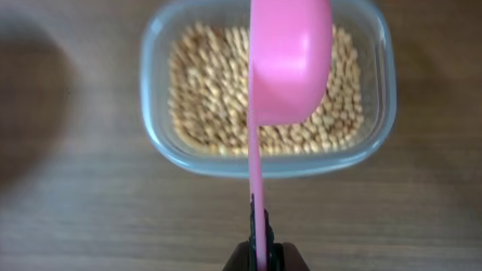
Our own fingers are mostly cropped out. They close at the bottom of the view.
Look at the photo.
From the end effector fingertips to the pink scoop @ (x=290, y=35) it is 0.068 m.
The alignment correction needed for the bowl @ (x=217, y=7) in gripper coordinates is 0.034 m left and 0.049 m up.
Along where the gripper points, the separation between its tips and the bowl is 0.173 m.
